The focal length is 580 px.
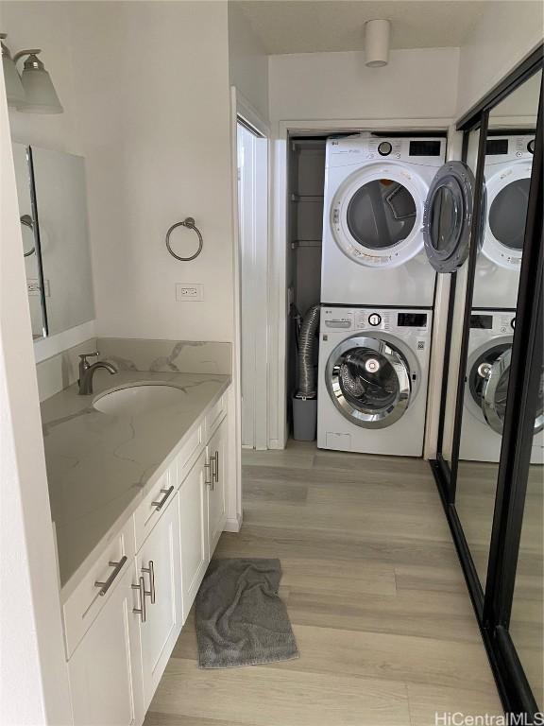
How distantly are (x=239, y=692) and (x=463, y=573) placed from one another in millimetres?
1197

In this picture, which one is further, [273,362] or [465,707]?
[273,362]

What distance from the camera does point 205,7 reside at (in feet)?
7.92

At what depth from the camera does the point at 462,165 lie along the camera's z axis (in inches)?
114

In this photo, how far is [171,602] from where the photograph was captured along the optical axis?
1992mm

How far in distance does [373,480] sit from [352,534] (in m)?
0.66

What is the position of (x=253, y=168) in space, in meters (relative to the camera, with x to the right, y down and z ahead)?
(-0.11, -1.19, 3.53)

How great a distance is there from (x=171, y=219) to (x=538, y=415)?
5.82ft

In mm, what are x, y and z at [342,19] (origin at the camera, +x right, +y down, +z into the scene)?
(344, -1677, 2816)

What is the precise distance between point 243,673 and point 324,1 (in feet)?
9.27

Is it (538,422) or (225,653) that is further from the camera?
(225,653)

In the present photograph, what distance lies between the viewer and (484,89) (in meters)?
2.54

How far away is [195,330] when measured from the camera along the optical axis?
2789 millimetres

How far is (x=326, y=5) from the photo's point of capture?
2.64 meters

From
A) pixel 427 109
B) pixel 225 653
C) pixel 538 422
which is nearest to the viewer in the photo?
pixel 538 422

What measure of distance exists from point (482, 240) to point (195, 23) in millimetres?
1547

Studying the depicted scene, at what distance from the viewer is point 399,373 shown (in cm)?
375

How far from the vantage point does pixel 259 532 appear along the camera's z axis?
298 cm

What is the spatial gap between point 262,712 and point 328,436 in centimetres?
220

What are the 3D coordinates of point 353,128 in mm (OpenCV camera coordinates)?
(493, -1416, 3479)

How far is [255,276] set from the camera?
3.70 metres

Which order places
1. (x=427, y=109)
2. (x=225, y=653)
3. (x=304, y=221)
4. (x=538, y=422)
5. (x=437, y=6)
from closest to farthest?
(x=538, y=422), (x=225, y=653), (x=437, y=6), (x=427, y=109), (x=304, y=221)

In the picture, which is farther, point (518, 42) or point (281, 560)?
point (281, 560)
